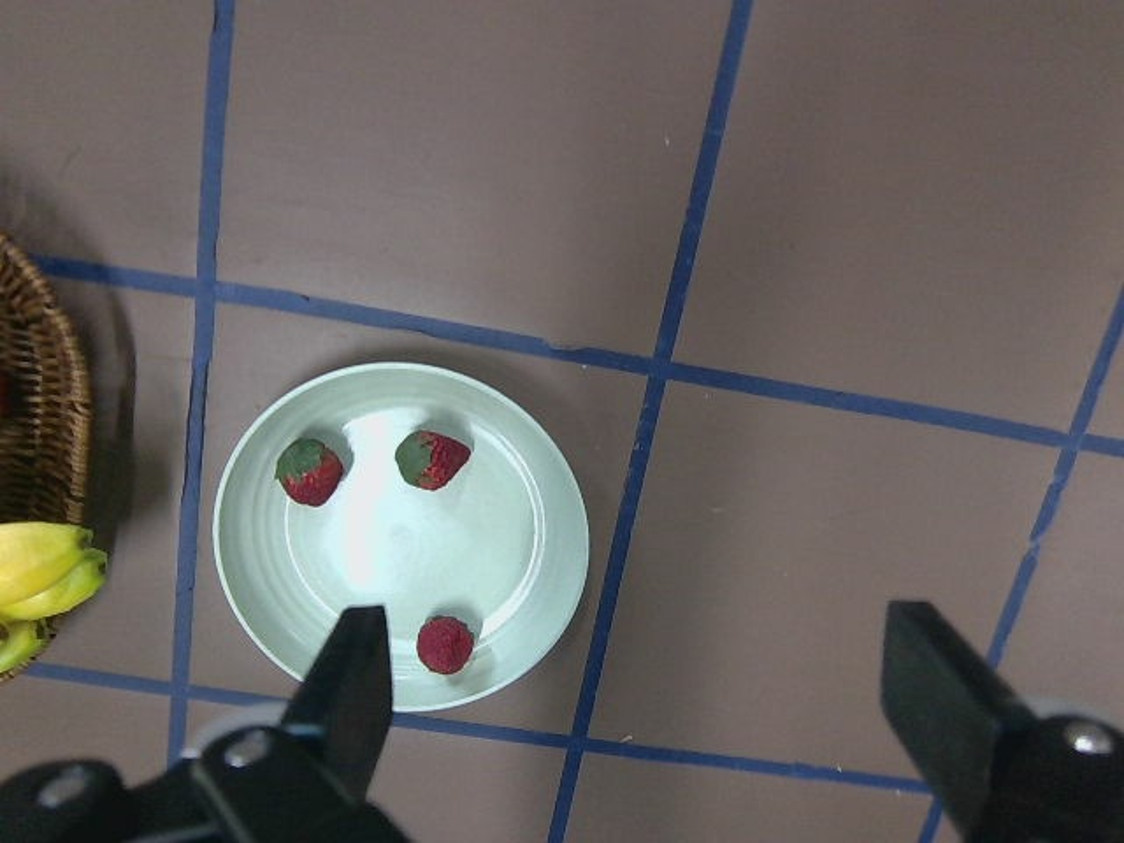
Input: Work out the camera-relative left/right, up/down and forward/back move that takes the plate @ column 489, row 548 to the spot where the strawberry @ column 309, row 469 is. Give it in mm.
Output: left 86, up 46 and back 42
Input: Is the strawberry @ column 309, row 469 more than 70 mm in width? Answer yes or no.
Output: No
